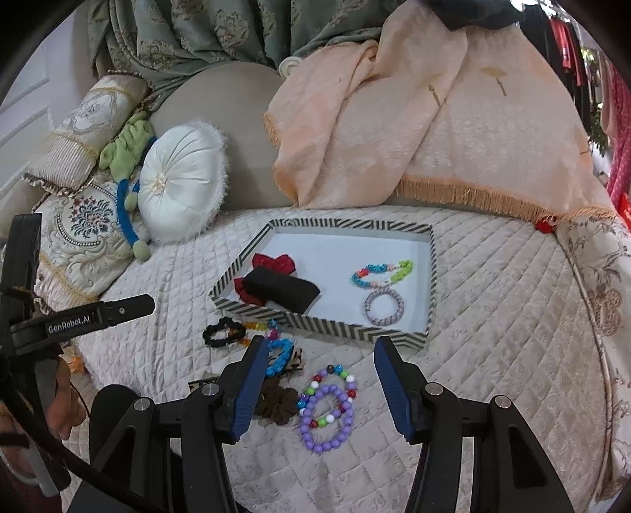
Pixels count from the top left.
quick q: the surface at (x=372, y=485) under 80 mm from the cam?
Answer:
no
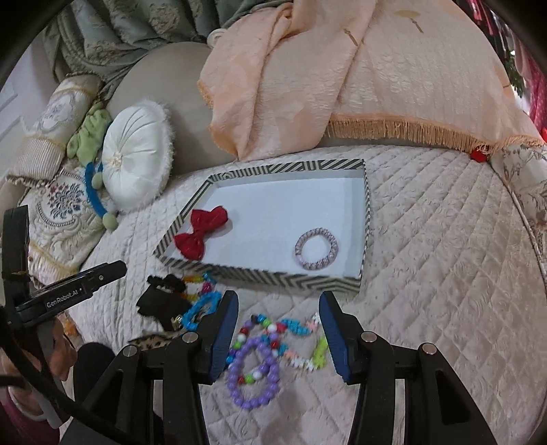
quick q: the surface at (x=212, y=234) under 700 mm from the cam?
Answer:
yes
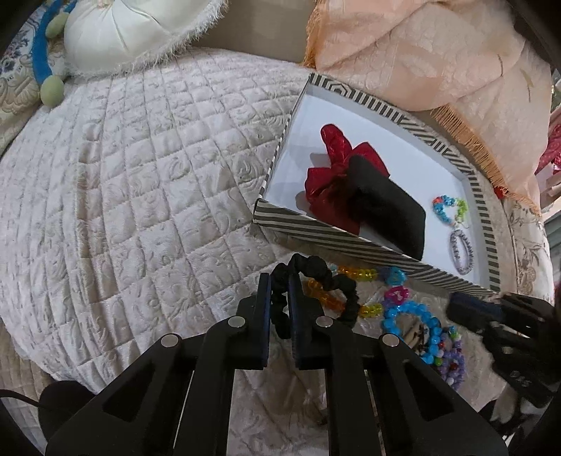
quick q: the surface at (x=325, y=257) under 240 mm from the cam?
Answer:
yes
